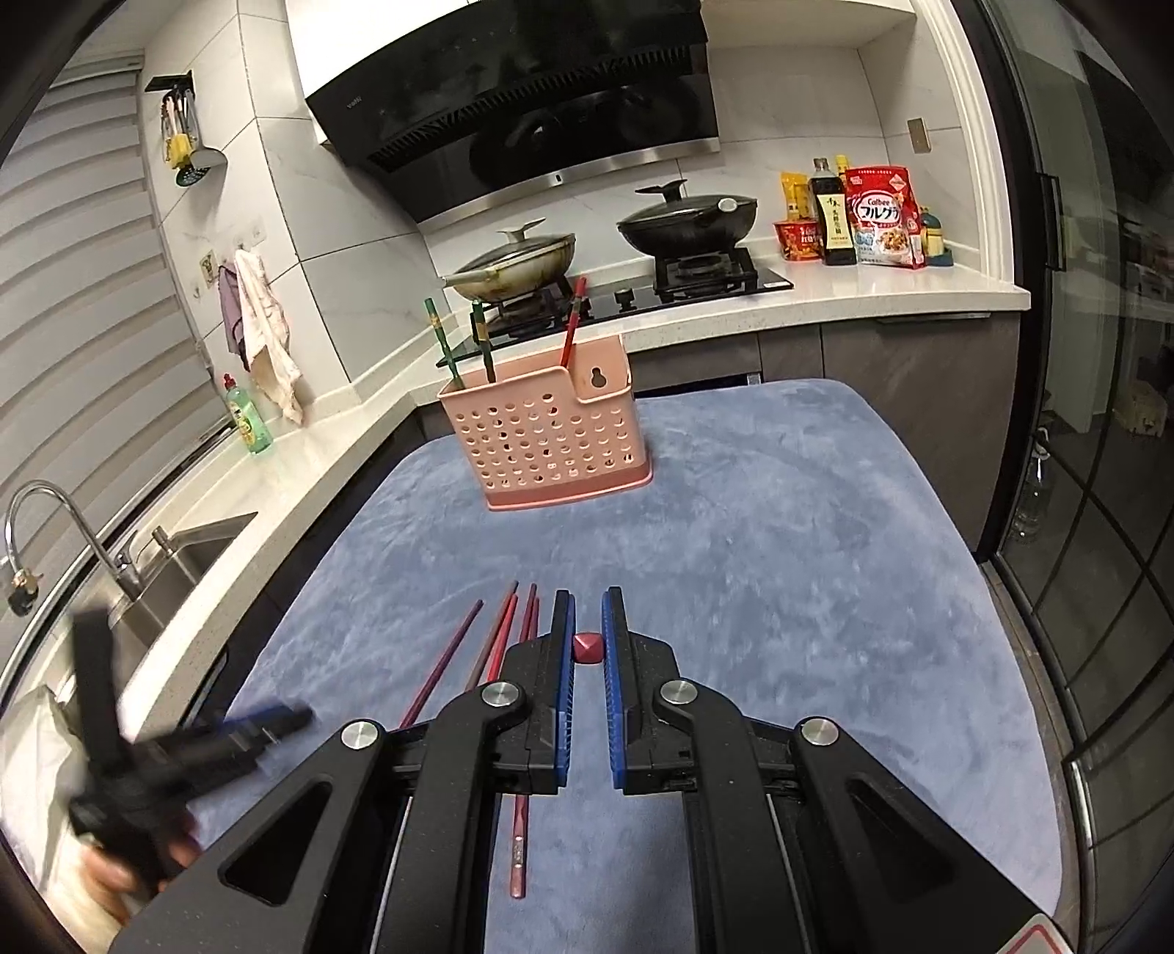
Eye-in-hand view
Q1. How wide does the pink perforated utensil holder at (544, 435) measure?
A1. 17.8 centimeters

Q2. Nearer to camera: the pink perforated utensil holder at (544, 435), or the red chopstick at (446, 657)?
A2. the red chopstick

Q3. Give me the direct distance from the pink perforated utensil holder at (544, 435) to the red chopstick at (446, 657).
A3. 22.3 centimeters

